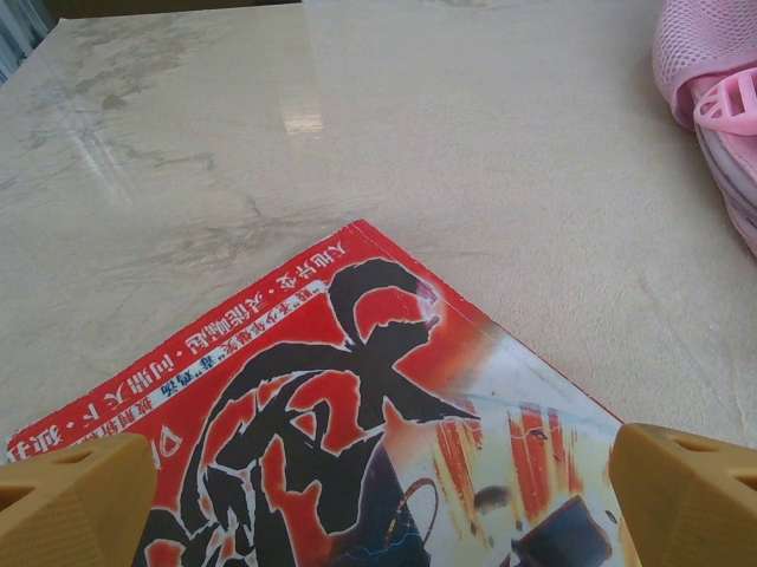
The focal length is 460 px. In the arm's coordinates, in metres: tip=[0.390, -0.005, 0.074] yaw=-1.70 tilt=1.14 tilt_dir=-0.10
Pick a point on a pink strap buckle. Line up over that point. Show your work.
Pink strap buckle: at (726, 109)
Where the gripper would land: (385, 501)
Offset right in the image: about 0.151 m
Offset up in the image: about 0.155 m
Image right, in the arm's axes = (cos(yaw), sin(yaw)) = (cos(-1.70), sin(-1.70)) = (-0.129, -0.992)
Image up, in the arm's axes = (-sin(yaw), cos(yaw)) = (0.992, -0.129)
Move = offset right * image right + offset up * image up = 0.151 * (-0.129, -0.992) + 0.155 * (0.992, -0.129) = (0.134, -0.170) m
Goal = tip + move = (0.390, -0.005) + (0.134, -0.170) = (0.524, -0.175) m
Length of the move = sqrt(0.134^2 + (-0.170)^2) = 0.216 m
Already lined up (within 0.02 m)? 0.216 >= 0.02, so no
